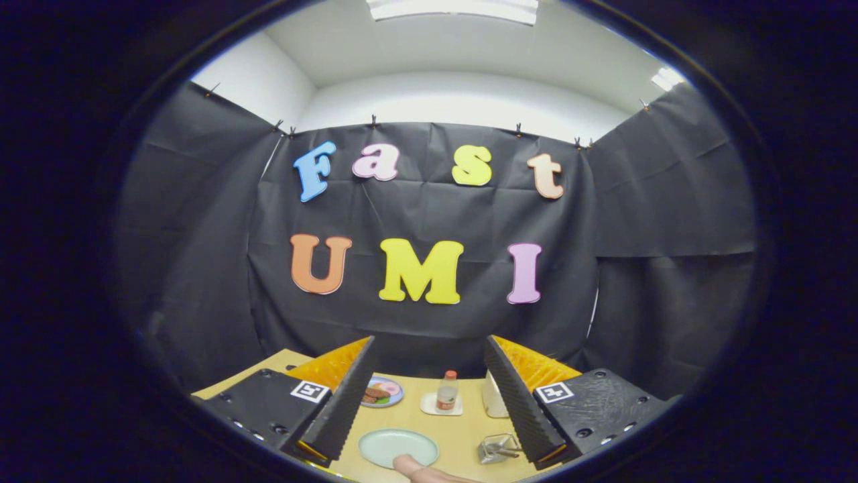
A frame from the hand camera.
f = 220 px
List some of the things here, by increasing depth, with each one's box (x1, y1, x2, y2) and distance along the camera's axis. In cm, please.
- bottle with red cap: [436, 370, 458, 412]; 45.8 cm
- plate with food: [361, 376, 404, 408]; 57.1 cm
- orange foam letter: [290, 234, 352, 294]; 88.3 cm
- pink foam letter: [507, 243, 542, 304]; 90.0 cm
- yellow foam letter: [379, 239, 464, 305]; 90.4 cm
- blue foam letter: [293, 141, 336, 203]; 94.7 cm
- pink foam letter: [353, 144, 400, 181]; 96.2 cm
- yellow foam letter: [452, 145, 491, 186]; 97.7 cm

